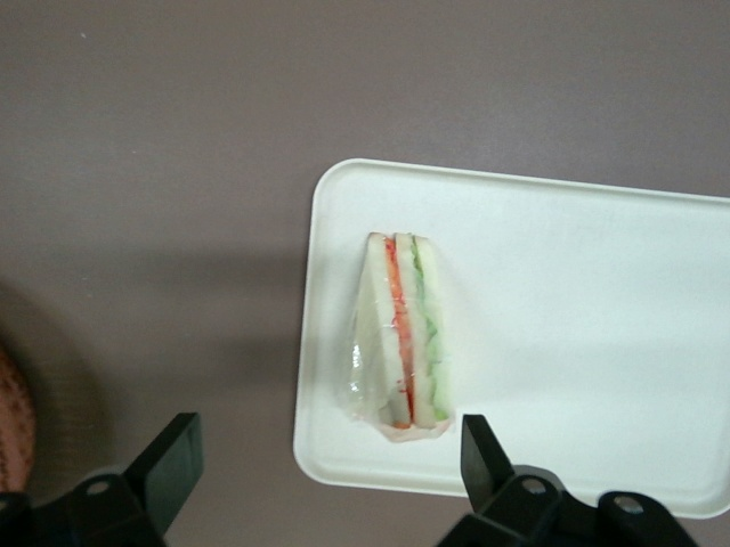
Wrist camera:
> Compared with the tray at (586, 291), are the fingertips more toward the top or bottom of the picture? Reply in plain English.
The fingertips are closer to the bottom edge than the tray at (586, 291).
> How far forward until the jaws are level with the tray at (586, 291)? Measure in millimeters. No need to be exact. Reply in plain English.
Estimated 196 mm.
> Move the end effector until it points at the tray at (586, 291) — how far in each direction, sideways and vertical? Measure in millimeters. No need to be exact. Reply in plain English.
Roughly 190 mm right and 11 mm up.
